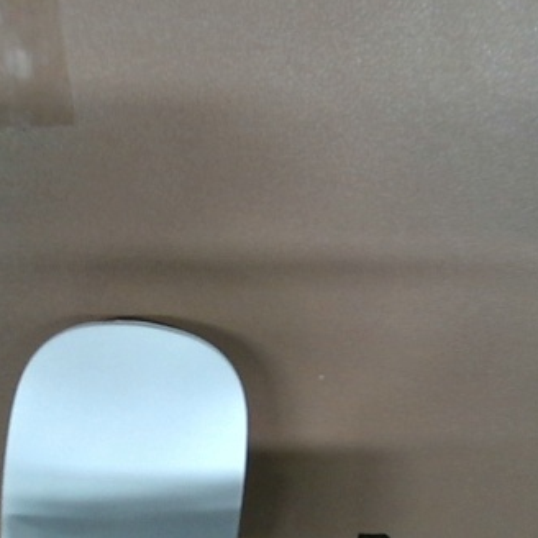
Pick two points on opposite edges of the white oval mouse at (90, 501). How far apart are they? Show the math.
True span ≈ 5.9 cm
Opposite edges: (3, 491), (239, 518)
Apparent span = √((239 - 3)² + (518 - 491)²) = 238 px
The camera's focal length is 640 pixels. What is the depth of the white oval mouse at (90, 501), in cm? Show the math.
Distance = focal length × true span / apparent span = 640 × 5.9 / 238 = 15.9 cm
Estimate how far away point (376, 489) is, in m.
0.175
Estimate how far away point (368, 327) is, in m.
0.161
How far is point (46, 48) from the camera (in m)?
0.142
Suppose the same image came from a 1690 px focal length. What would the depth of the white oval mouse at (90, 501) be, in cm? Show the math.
Distance = focal length × true span / apparent span = 1690 × 5.9 / 238 = 41.9 cm
